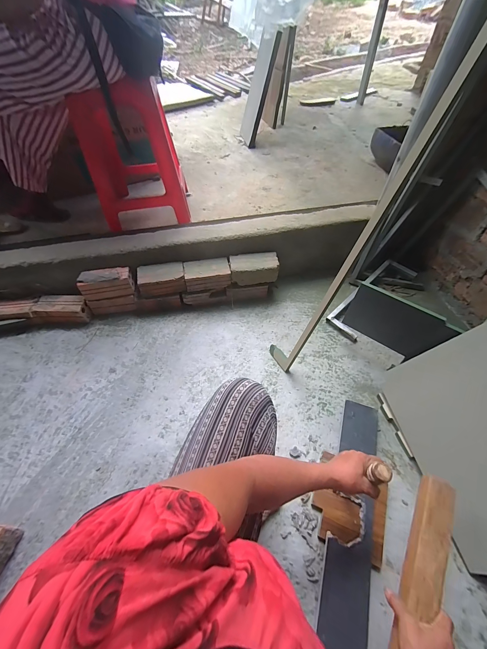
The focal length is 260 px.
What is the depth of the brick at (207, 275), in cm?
99.2
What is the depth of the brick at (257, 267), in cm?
101.4
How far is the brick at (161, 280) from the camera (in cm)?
97.9
